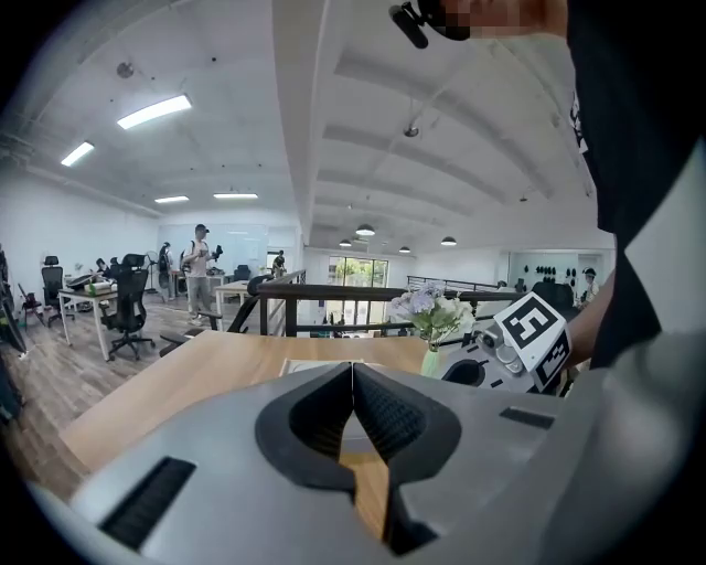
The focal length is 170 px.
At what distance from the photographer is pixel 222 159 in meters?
2.926

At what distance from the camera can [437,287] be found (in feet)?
1.644

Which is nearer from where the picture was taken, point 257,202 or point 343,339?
point 343,339

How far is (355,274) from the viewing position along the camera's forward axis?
21.213ft

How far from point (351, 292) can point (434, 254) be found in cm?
669.8

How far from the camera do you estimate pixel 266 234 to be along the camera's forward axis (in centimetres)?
467.0

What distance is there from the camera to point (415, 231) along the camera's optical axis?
6.500 m

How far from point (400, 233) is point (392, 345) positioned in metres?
6.567

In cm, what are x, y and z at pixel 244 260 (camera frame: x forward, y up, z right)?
(449.1, 67.6, -323.7)

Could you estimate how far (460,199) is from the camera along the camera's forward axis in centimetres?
434.2

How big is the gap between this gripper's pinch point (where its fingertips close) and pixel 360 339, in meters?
0.790

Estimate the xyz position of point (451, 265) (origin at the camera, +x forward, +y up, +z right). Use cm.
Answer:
(598.9, 71.1, 392.9)

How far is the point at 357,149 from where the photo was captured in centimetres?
301.0

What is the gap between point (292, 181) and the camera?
1827 mm

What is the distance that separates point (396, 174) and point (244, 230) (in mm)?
4620

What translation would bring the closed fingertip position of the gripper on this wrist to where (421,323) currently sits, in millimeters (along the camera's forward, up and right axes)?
(389, -75, 214)

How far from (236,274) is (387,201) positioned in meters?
5.096

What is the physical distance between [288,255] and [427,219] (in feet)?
16.694

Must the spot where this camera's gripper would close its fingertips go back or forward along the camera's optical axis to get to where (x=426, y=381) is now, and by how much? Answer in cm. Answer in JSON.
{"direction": "back", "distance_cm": 3.3}

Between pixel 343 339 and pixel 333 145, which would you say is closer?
pixel 343 339

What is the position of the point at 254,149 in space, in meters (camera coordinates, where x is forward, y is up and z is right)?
(2.867, 3.059, -2.227)

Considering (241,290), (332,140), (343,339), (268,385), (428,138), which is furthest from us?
(332,140)

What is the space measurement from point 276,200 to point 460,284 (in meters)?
7.025

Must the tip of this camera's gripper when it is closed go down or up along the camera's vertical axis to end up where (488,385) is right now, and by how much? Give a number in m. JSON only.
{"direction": "down", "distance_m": 0.066}

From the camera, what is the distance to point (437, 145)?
2587mm

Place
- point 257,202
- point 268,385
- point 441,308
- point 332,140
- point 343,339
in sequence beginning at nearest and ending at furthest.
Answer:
point 268,385
point 441,308
point 343,339
point 332,140
point 257,202

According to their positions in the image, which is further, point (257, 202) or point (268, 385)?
point (257, 202)
